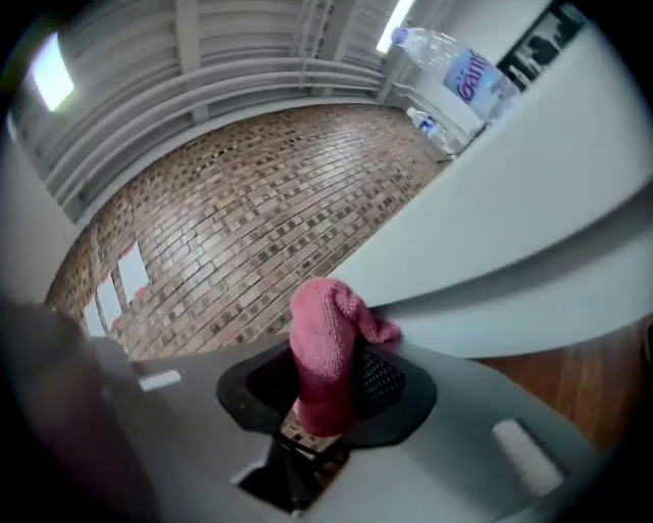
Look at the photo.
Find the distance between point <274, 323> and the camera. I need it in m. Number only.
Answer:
0.669
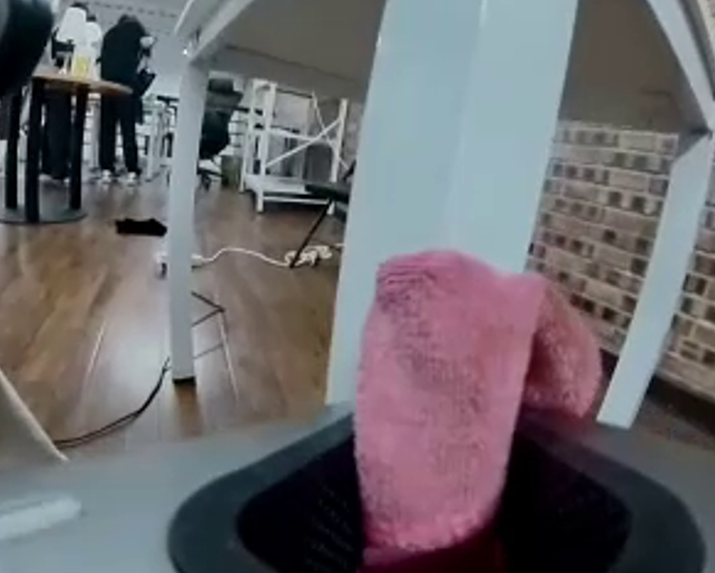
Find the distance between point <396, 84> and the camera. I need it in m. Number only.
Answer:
0.113
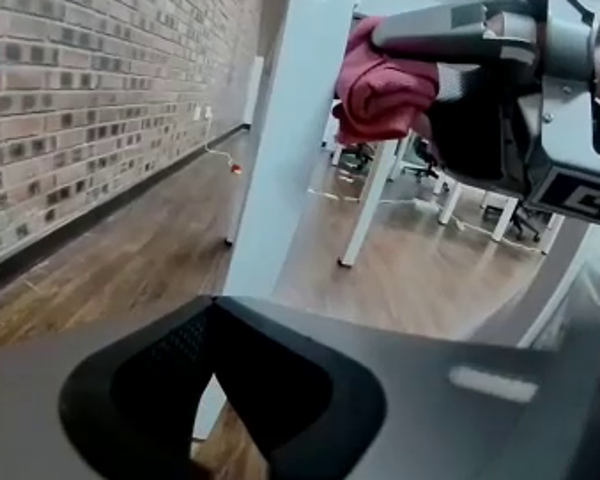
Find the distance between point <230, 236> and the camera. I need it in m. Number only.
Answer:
1.085
